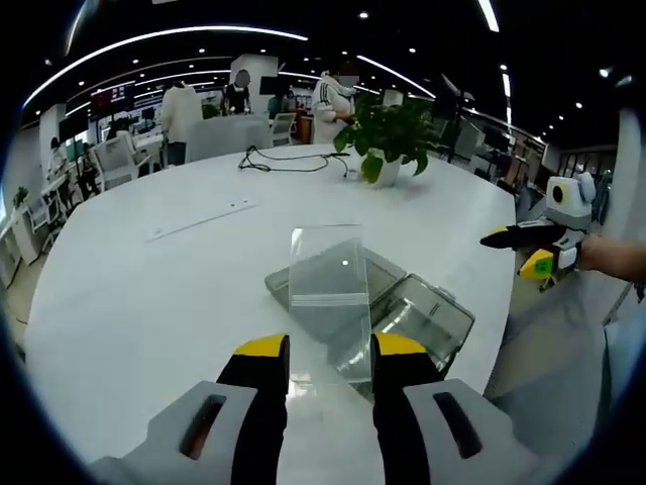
Input: does the camera sit more than 700 mm from the point at (495, 253)
Reply YES or NO.
Output: NO
Input: I'm trying to figure out if the point at (297, 226) or the point at (294, 401) is closer to the camera. Which?
Output: point at (294, 401)
Input: What distance is the point at (198, 213) from the camera at in mm? Digits only.
Output: 437
Input: Estimate the true distance between the point at (413, 160) and the point at (198, 213). Use mm. Digits only.
Output: 649
Input: What depth would a depth sensor at the camera report for the point at (174, 369) in mm? Digits only.
Output: 162
Input: what depth is the point at (413, 160) at
Use mm. Digits only.
Output: 624
Input: What's the camera depth reading for the point at (189, 111) in mm? Digits only.
Output: 1483
